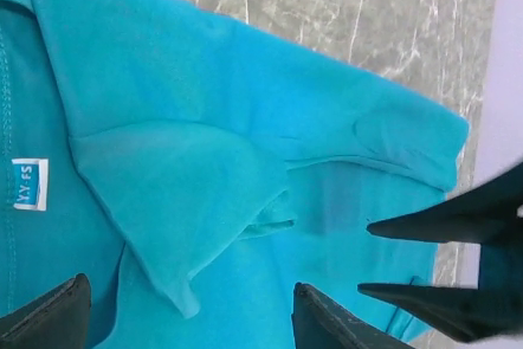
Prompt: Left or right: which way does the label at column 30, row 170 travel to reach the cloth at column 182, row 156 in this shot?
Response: right

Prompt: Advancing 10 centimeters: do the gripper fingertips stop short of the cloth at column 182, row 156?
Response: yep

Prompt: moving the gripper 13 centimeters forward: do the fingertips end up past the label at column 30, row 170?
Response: yep

